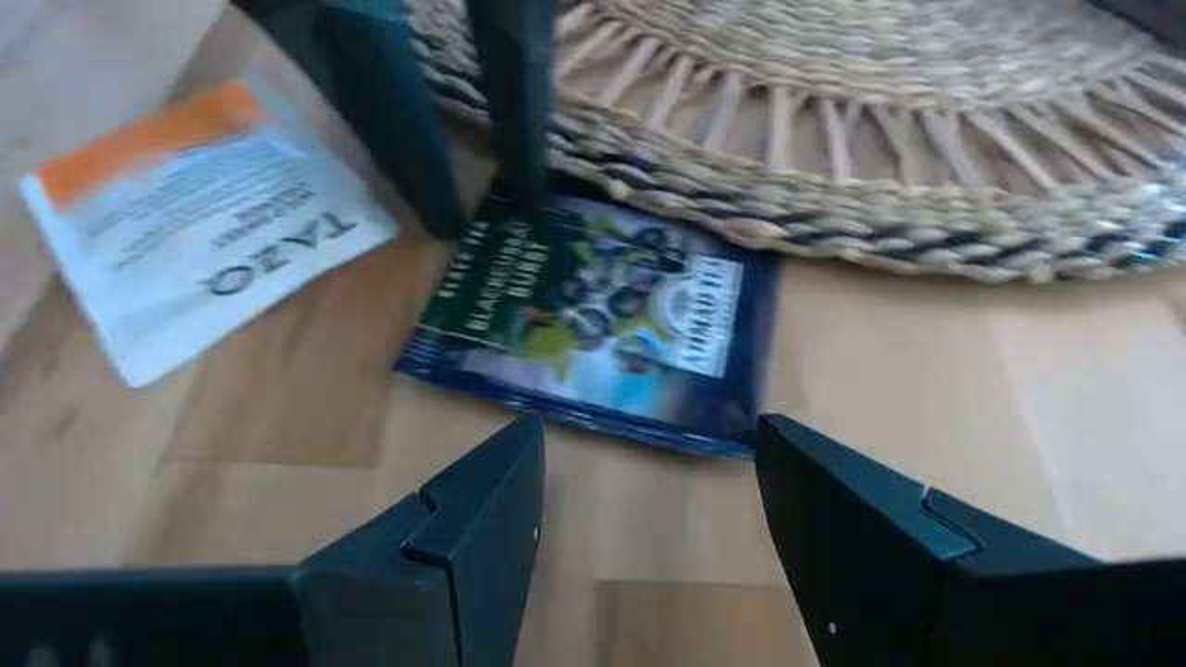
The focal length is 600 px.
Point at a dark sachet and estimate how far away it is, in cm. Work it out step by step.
Location: (599, 315)
Edges: (446, 272), (763, 363)
Apparent size = sqrt((763 - 446)^2 + (363 - 272)^2) = 330 px
Physical size: about 7.4 cm
Distance = focal length * physical size / apparent size = 600 * 7.4 / 330 = 13.5 cm
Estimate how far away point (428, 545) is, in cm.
6.1
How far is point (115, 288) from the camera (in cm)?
13.5
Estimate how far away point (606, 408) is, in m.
0.121
